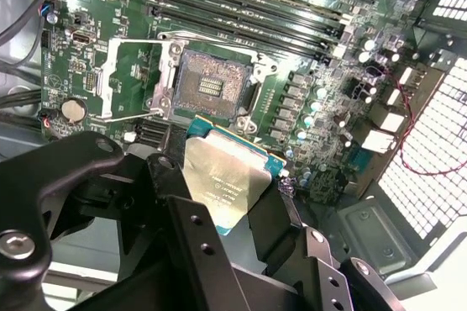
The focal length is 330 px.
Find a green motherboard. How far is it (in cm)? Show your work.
Pixel: (281, 65)
Edge pixels: (42, 95), (381, 95)
Span in the image = 381 - 42 = 339 px
Real span ≈ 29.6 cm
Depth = focal length × real span / span in the image = 330 × 29.6 / 339 = 28.8 cm
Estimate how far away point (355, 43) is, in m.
0.26
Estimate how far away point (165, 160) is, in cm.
11.7
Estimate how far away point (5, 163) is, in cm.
7.9
